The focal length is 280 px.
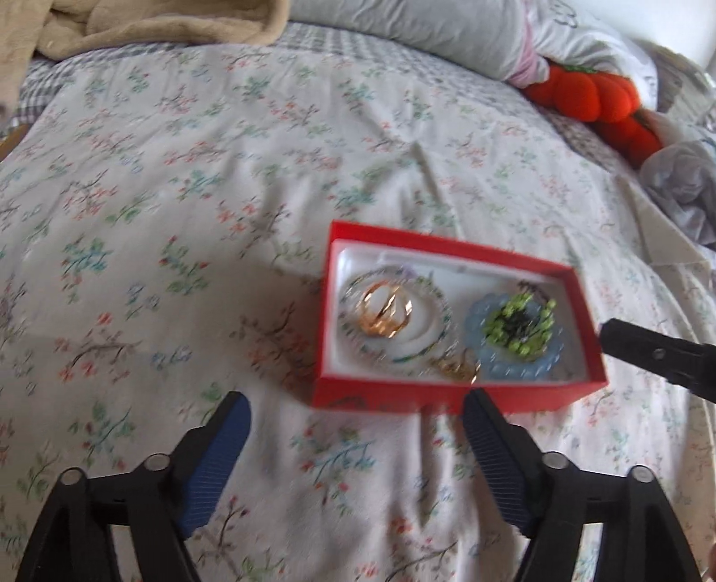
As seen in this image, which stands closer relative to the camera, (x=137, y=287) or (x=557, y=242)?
(x=137, y=287)

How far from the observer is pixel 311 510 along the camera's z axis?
5.81 inches

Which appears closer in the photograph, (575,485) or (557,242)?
(575,485)

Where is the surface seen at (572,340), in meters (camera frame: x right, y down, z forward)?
(0.147, 0.026, 0.190)

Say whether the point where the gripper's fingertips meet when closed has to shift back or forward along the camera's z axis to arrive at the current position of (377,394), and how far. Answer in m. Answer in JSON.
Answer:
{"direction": "forward", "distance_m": 0.024}

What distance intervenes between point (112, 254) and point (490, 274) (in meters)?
0.266

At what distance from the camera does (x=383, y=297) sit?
0.616 ft

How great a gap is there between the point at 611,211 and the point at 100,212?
2.262ft

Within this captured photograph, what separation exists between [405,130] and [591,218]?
0.327 metres

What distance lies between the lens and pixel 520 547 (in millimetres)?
144

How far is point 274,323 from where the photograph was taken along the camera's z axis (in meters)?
0.197

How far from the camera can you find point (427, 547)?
0.146 meters

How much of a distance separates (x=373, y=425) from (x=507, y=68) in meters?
0.754

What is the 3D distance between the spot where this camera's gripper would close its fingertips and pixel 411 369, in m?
0.045

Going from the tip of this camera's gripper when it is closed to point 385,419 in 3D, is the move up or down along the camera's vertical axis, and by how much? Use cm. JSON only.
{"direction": "down", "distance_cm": 3.5}

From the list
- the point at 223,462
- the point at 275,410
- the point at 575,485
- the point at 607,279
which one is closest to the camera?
the point at 575,485

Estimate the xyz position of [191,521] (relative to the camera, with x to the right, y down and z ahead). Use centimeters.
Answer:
(-3.9, 5.1, 5.6)

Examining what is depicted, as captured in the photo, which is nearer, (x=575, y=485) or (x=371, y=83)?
(x=575, y=485)

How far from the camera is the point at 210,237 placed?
0.707 feet

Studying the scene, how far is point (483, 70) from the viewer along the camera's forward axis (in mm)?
561

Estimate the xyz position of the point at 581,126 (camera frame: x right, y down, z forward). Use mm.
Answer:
(557, -437, 591)

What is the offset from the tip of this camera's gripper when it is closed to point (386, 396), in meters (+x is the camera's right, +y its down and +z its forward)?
(0.014, 0.013, 0.028)

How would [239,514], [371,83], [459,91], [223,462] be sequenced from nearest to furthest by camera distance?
[223,462] < [239,514] < [371,83] < [459,91]

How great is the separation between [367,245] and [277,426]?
11.8 centimetres

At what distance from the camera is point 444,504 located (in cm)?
16.4

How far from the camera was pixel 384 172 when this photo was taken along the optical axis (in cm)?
30.9

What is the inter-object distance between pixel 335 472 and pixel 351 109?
0.384 meters
